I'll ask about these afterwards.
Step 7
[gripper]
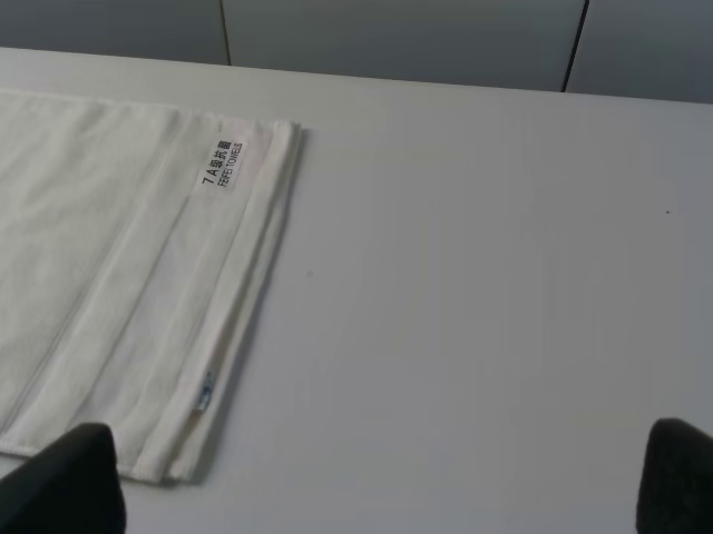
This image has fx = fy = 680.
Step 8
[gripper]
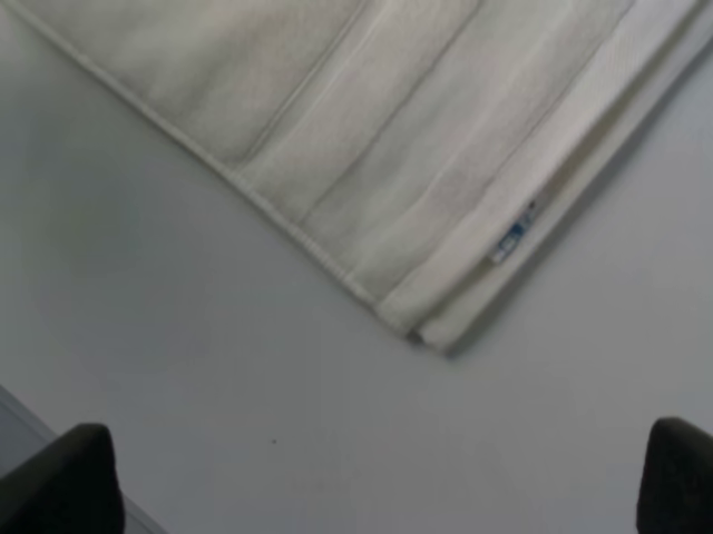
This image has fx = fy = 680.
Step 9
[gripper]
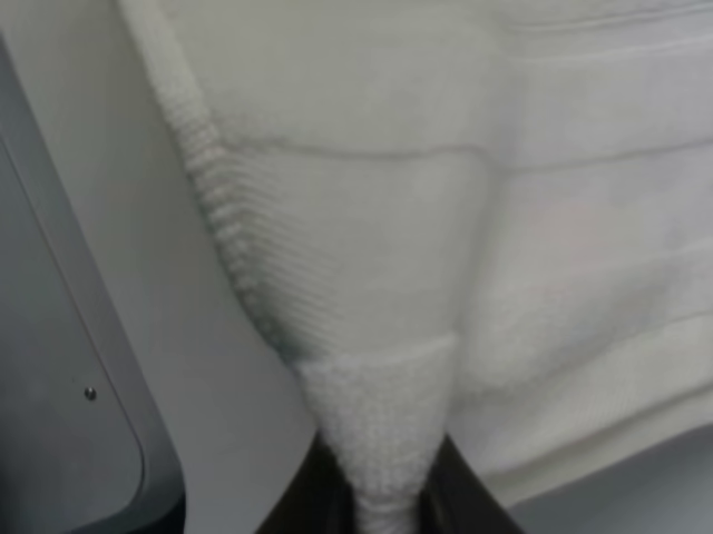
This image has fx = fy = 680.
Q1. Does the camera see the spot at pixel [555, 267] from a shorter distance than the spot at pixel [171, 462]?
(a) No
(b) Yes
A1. b

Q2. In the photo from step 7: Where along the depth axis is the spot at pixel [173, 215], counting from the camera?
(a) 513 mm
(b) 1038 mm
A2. a

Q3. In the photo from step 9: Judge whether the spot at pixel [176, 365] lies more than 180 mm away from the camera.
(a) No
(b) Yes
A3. b

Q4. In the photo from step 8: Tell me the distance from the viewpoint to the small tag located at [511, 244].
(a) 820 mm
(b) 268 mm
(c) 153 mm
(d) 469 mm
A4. b

